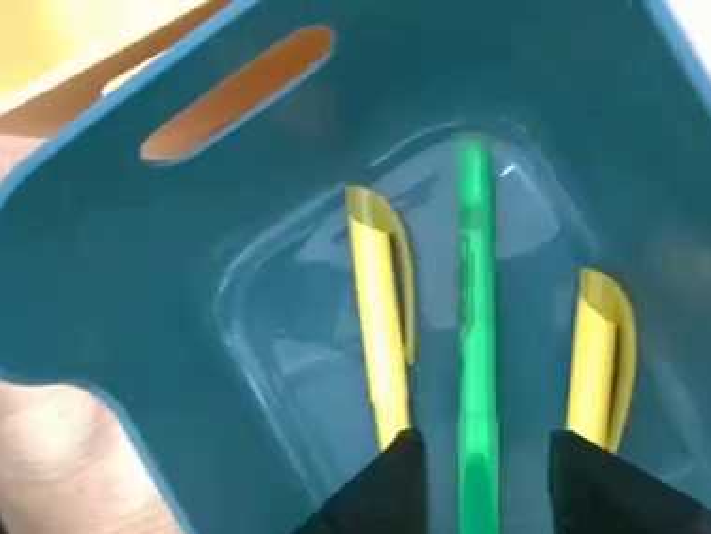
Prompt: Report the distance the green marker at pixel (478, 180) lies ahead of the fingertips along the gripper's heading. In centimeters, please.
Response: 9.0 cm

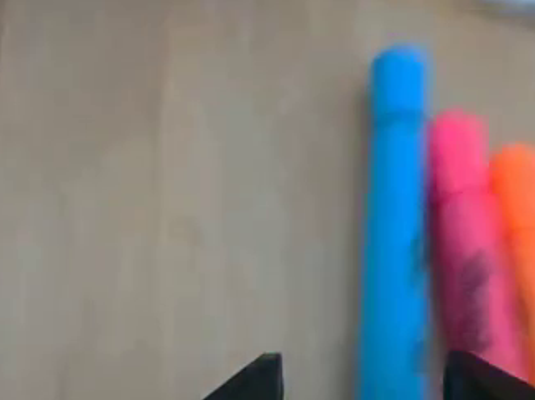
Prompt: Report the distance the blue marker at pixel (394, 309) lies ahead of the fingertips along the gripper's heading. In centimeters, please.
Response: 2.4 cm

